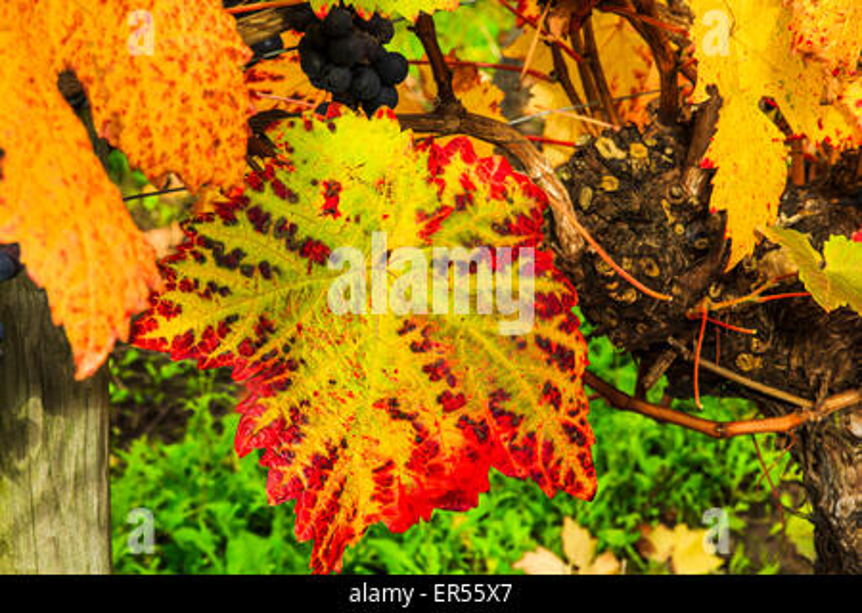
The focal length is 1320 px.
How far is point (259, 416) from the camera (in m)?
0.484
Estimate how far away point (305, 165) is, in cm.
48.1
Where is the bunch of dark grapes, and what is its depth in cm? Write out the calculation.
Position in the image: (351, 58)
Opposite edges: (295, 20), (397, 96)
Span in the image = √((397 - 295)² + (96 - 20)²) = 127 px
Real span ≈ 4.9 cm
Distance from the camera = focal length × real span / span in the image = 1320 × 4.9 / 127 = 50.9 cm
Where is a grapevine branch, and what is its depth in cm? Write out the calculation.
Position in the image: (506, 140)
Opposite edges: (414, 29), (656, 297)
Span in the image = √((656 - 414)² + (297 - 29)²) = 361 px
Real span ≈ 14.8 cm
Distance from the camera = focal length × real span / span in the image = 1320 × 14.8 / 361 = 54.1 cm
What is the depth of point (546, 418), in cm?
49.5
